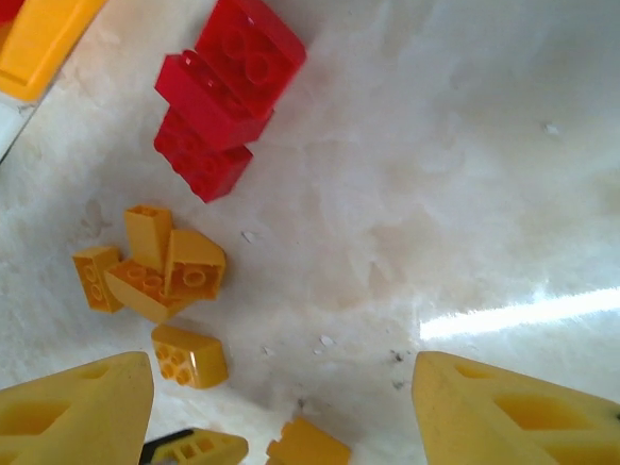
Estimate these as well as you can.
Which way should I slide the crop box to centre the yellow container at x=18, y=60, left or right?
Left.
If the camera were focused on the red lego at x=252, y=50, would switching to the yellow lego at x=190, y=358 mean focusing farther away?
Yes.
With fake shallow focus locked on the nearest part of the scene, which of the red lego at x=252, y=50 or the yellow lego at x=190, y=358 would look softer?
The yellow lego.
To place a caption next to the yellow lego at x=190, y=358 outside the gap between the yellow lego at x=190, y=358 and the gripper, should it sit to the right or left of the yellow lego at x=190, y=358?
Left.
